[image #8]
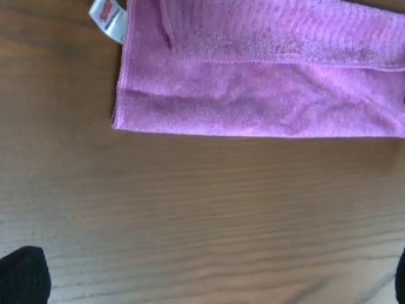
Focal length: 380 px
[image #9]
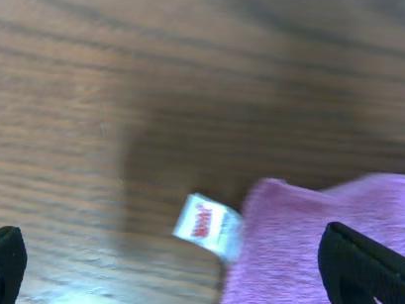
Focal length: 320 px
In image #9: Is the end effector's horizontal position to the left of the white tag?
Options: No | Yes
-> Yes
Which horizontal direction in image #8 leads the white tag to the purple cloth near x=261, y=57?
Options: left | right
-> right
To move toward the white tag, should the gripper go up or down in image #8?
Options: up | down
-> up
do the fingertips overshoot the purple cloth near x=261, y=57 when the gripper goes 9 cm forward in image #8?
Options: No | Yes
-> No
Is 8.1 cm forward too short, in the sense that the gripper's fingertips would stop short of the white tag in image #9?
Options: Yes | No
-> No
